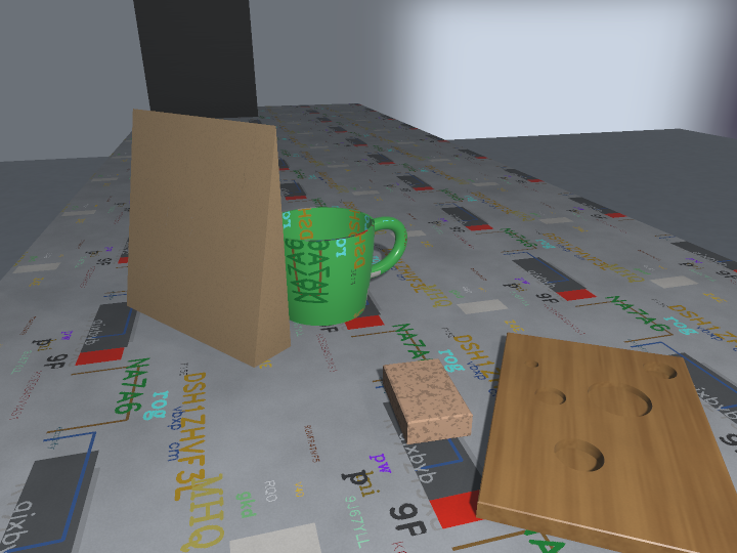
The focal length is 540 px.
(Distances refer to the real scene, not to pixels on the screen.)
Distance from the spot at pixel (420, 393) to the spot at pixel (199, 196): 18.5 cm
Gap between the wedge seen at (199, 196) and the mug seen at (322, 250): 1.9 cm
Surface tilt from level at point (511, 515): 88°
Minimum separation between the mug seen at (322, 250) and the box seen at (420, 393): 7.6 cm
